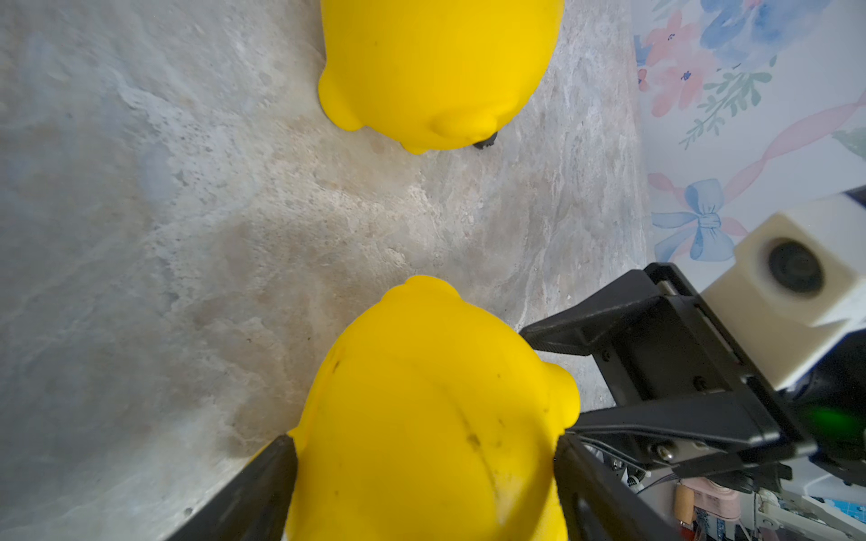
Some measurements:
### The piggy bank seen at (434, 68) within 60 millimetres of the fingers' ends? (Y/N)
N

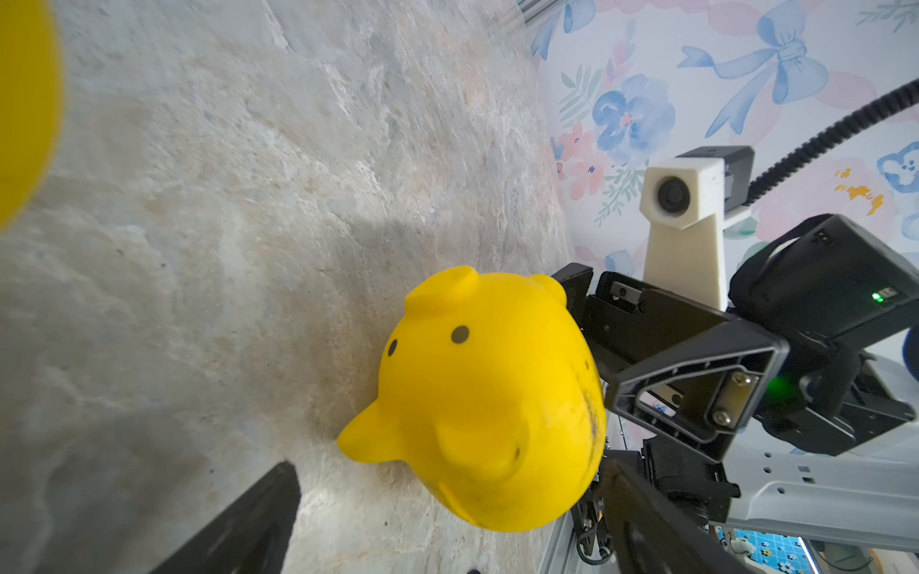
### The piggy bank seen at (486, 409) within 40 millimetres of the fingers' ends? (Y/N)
Y

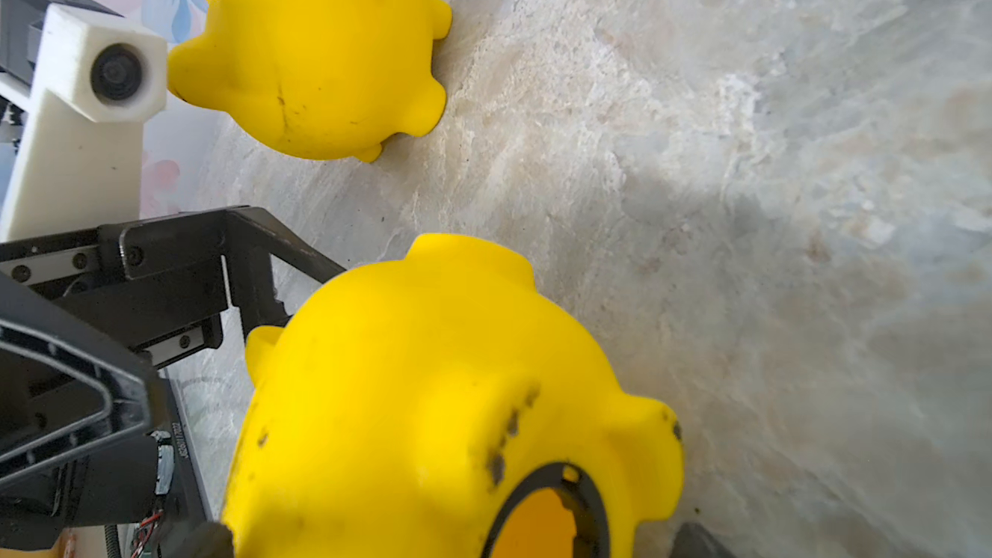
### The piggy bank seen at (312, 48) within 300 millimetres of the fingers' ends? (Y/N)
Y

